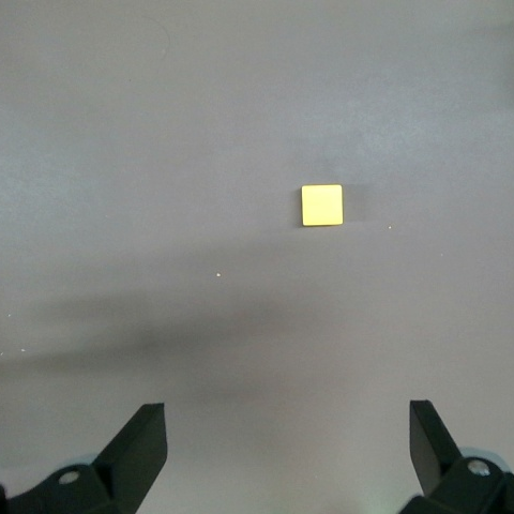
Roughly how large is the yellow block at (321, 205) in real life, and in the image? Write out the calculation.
True size ≈ 5.2 cm
Edge pixels: (301, 205), (343, 205)
Apparent size = 343 - 301 = 42 px
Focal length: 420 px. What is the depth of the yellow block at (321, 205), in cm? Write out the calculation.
Distance = focal length × true size / apparent size = 420 × 5.2 / 42 = 52.0 cm
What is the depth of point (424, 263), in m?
0.57
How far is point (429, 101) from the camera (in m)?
0.53
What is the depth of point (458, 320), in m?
0.59
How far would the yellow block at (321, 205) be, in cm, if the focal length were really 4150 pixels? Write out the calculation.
Distance = focal length × true size / apparent size = 4150 × 5.2 / 42 = 513.8 cm
